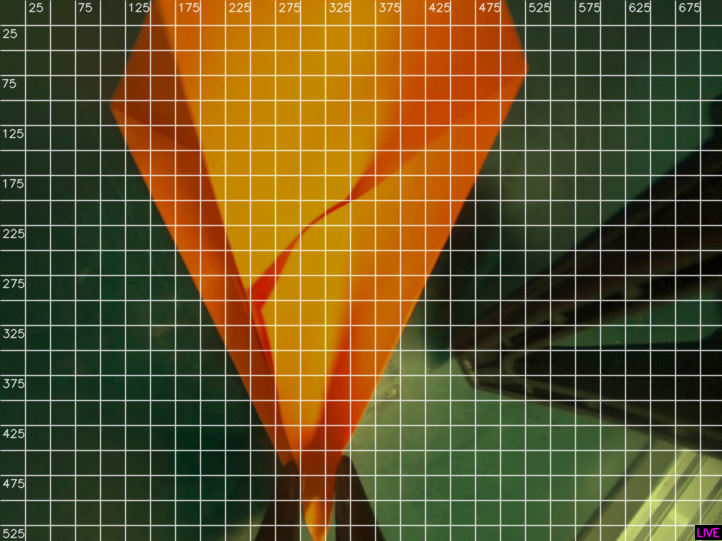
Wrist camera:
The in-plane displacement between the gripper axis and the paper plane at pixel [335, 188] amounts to 1 cm right and 7 cm up.
